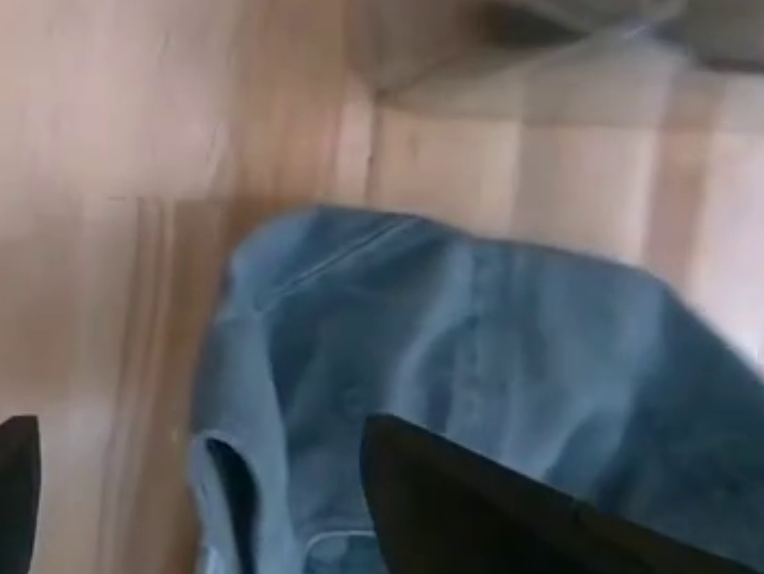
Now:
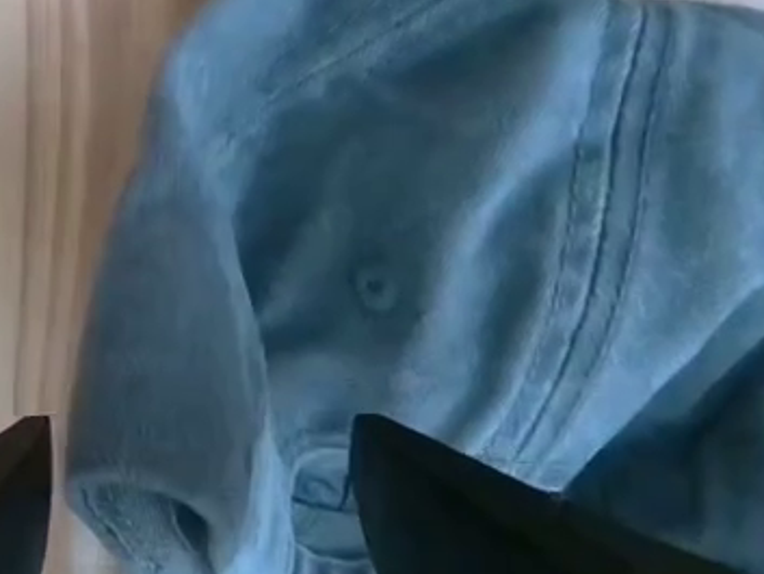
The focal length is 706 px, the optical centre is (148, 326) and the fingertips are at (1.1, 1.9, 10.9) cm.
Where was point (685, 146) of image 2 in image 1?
[527, 318]
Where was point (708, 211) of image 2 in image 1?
[545, 356]
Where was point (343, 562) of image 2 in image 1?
out of view
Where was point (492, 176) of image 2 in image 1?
[416, 335]
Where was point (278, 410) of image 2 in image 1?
[292, 496]
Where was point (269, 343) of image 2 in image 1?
[289, 440]
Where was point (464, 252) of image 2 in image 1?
[403, 380]
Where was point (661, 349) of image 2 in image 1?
[534, 442]
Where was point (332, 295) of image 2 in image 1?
[325, 410]
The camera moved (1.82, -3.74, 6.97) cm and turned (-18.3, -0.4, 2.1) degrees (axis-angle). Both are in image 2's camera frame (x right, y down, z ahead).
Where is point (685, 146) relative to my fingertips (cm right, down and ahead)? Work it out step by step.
In image 1: (527, 318)
Lens distortion: small
With the camera's turn undone = (527, 318) rotated by (18.3, 0.4, -2.1) degrees = (552, 68)
Shift in x = 552 - 685 = -133 px
Pixels from centre = 552 - 148 = 404 px
Depth = (focal length × move right - pixels from centre × move ahead) / shift = (706 × 1.82 - 404 × 6.97) / (-133) = (1284.92 - 2815.88) / (-133) = -1530.96 / (-133) = 11.5 cm
Right of the camera = (x - centre x) × depth / focal length = (685 - 148) × 11.5 / 706 = 8.7 cm
Down from the camera = (y - centre y) × depth / focal length = (146 - 326) × 11.5 / 706 = -2.9 cm
From the fingertips = (right, down, depth) - fingertips = (8.7, -2.9, 11.5) - (1.1, 1.9, 10.9) = (7.6, -4.8, 0.6) cm
Would the fingertips close on that exact spot? no
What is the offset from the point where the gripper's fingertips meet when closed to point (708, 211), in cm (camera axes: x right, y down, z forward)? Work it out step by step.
In image 1: (545, 356)
Lens distortion: small
With the camera's turn undone = (545, 356) rotated by (18.3, 0.4, -2.1) degrees = (565, 109)
Shift in x = 565 - 708 = -143 px
Pixels from centre = 565 - 148 = 417 px
Depth = (focal length × move right - pixels from centre × move ahead) / shift = (706 × 1.82 - 417 × 6.97) / (-143) = (1284.92 - 2906.49) / (-143) = -1621.57 / (-143) = 11.3 cm
Right of the camera ≈ 9.1 cm
Down from the camera ≈ -1.9 cm
From the fingertips = (right, down, depth) - fingertips = (9.1, -1.9, 11.3) - (1.1, 1.9, 10.9) = (8.0, -3.8, 0.4) cm
Would the fingertips close on that exact spot? no
